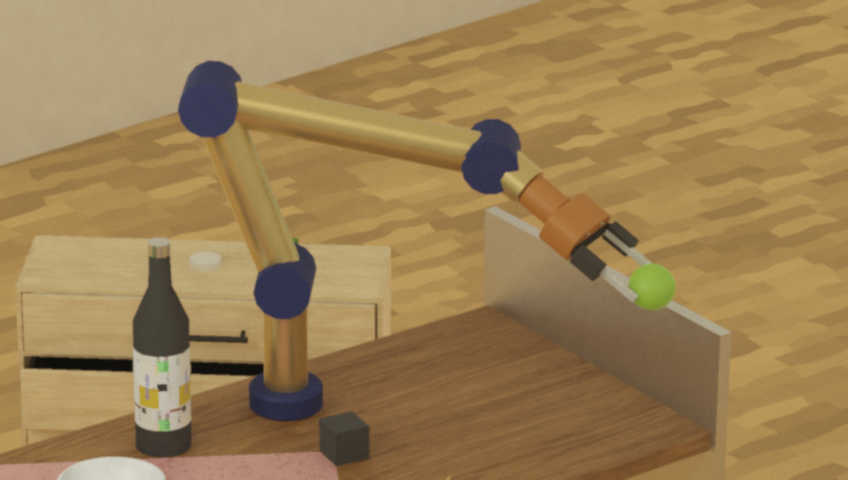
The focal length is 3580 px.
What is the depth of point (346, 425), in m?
4.800
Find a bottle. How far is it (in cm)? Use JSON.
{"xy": [161, 362], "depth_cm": 476.1}
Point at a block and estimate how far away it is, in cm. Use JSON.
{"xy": [344, 438], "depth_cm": 478.8}
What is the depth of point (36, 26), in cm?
776.4
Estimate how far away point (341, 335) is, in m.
5.816
